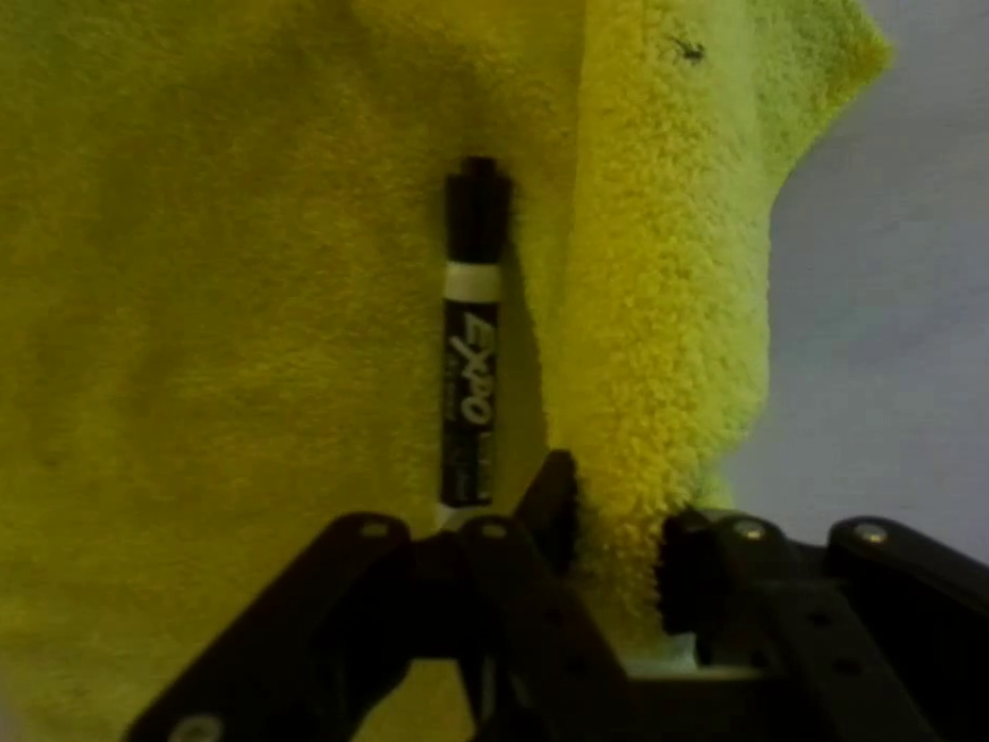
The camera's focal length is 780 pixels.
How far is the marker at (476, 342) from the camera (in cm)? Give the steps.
Actual size ≈ 1.4 cm
Edges: (444, 341), (496, 343)
Size in the image = sqrt((496 - 444)^2 + (343 - 341)^2) = 52 px
Depth = focal length * actual size / size in the image = 780 * 1.4 / 52 = 21.0 cm
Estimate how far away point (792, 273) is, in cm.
23.8
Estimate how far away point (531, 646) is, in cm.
9.4
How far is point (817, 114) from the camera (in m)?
0.20
